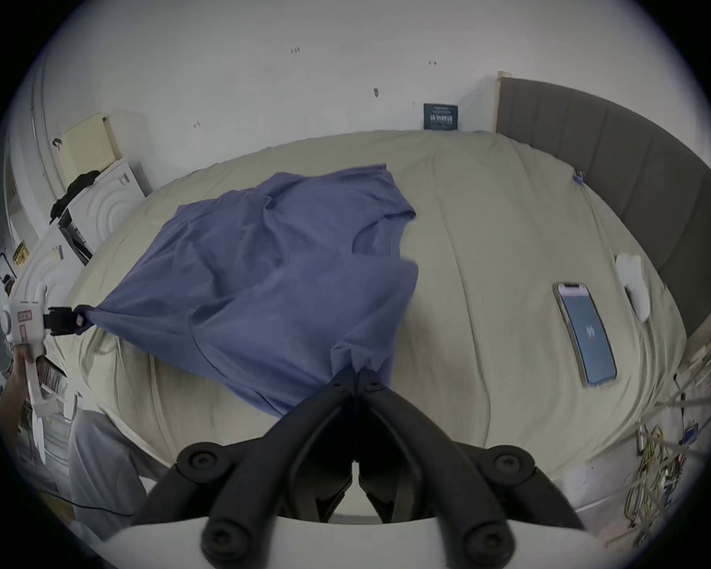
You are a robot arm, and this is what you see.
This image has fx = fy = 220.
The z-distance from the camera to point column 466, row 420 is 15.0 cm.
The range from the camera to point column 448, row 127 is 85.7 cm.
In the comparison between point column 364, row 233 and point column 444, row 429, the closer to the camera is point column 444, row 429.
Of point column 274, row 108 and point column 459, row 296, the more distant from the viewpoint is point column 274, row 108.
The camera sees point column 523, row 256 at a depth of 25.2 cm.
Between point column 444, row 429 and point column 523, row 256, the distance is 25.2 cm.
